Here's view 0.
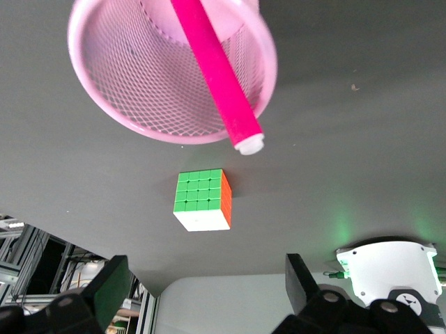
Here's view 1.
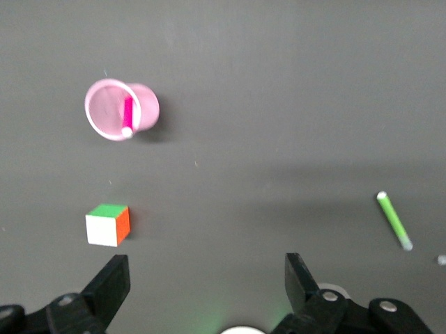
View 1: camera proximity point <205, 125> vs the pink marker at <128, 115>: the pink marker at <128, 115>
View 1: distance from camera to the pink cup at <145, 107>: 450 millimeters
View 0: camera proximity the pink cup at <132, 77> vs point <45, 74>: the pink cup at <132, 77>
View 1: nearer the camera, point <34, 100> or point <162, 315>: point <34, 100>
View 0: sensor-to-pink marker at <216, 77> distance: 125 millimeters
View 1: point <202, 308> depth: 624 millimeters
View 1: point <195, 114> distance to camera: 503 millimeters
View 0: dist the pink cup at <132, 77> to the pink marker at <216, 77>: 62 millimeters
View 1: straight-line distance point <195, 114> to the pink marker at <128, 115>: 122 millimeters
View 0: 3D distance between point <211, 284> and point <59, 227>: 461 millimeters
